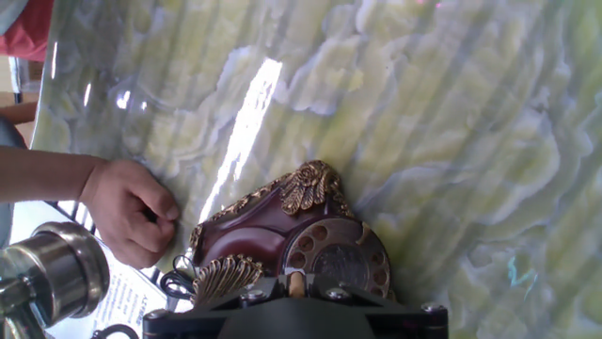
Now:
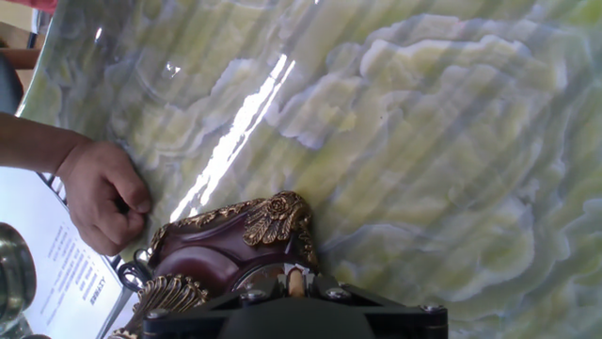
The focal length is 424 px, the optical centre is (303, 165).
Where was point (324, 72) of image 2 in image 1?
[322, 39]
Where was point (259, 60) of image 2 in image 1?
[257, 45]
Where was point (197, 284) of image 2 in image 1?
[249, 259]
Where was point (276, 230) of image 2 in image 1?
[311, 195]
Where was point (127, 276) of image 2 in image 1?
[170, 285]
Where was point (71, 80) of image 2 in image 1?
[76, 111]
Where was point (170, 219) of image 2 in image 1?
[200, 220]
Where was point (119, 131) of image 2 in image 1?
[134, 148]
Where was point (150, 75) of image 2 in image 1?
[154, 87]
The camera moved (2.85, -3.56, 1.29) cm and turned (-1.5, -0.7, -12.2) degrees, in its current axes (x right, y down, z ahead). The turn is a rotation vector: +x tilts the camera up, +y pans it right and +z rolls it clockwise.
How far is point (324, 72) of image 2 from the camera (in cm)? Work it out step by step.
Same point in image 1: (322, 39)
Lens distortion: small
Corrected for the turn = (322, 39) rotated by (1.5, 0.7, 12.2) degrees = (355, 34)
Shift in y = 34 - 72 = -38 px
Pixels from centre = 34 - 165 = -131 px
Depth = (focal length * move down - pixels from centre * move ahead) / shift = (424 * (-3.56) - (-131) * 1.29) / (-38) = (-1509.44 - (-168.99)) / (-38) = -1340.45 / (-38) = 35.3 cm
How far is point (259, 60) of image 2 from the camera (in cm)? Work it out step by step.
Same point in image 1: (257, 45)
Lens distortion: small
Corrected for the turn = (257, 45) rotated by (1.5, 0.7, 12.2) degrees = (290, 27)
Shift in y = 27 - 60 = -33 px
Pixels from centre = 27 - 165 = -138 px
Depth = (focal length * move down - pixels from centre * move ahead) / shift = (424 * (-3.56) - (-138) * 1.29) / (-33) = (-1509.44 - (-178.02)) / (-33) = -1331.42 / (-33) = 40.3 cm
